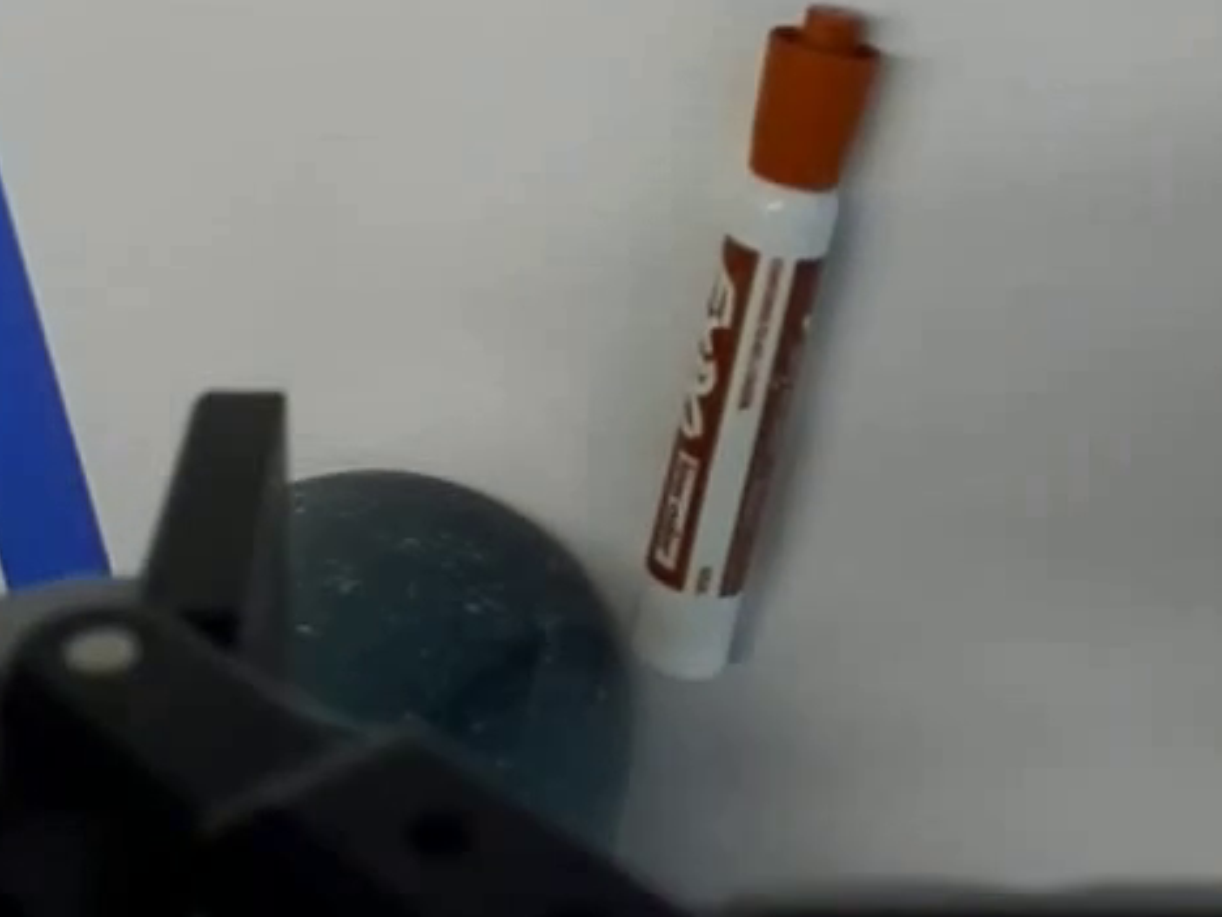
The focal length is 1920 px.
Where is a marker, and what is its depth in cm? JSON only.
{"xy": [821, 58], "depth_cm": 30.7}
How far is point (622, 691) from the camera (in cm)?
36.3
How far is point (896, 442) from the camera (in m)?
0.343
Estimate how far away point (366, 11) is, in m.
0.338
